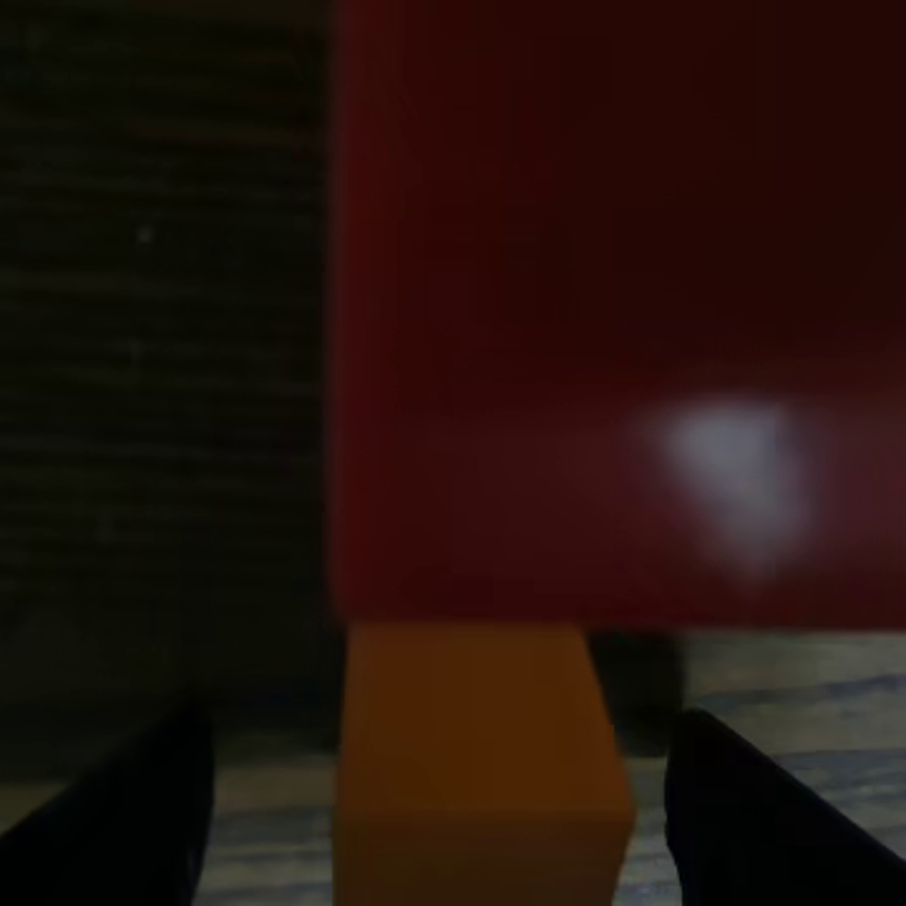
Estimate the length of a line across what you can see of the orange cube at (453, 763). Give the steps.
Real size ≈ 2.4 cm
Endpoints: (341, 763), (622, 763)
Apparent size = 622 - 341 = 281 px
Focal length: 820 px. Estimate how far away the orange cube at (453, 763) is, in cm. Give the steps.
Distance from the camera = focal length × real size / apparent size = 820 × 2.4 / 281 = 7.0 cm
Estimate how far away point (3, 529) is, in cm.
8.3
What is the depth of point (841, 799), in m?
0.107
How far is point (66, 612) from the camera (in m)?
0.088
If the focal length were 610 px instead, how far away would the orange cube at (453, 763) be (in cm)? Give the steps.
Distance from the camera = focal length × real size / apparent size = 610 × 2.4 / 281 = 5.2 cm
